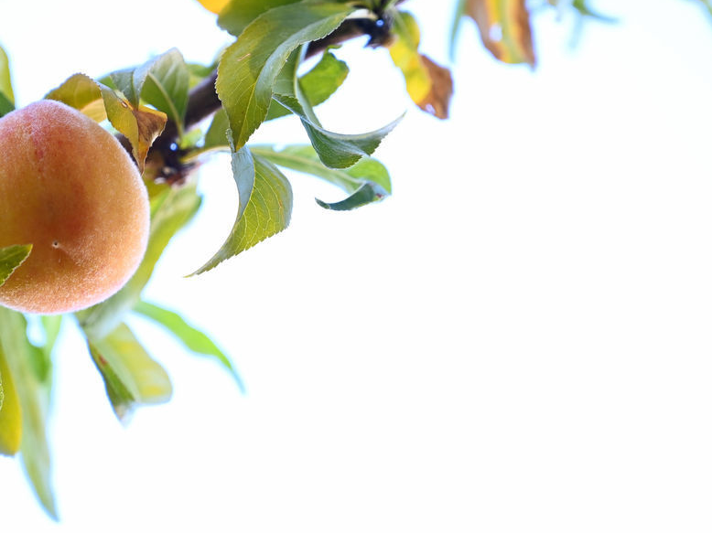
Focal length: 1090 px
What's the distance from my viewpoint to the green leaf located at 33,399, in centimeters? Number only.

43.7

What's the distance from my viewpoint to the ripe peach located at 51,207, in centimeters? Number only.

31.1

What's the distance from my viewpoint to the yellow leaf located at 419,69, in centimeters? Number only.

39.5

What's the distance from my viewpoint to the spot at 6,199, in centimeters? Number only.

31.2

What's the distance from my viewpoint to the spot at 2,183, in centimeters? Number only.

31.3

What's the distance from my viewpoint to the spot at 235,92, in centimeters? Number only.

31.1

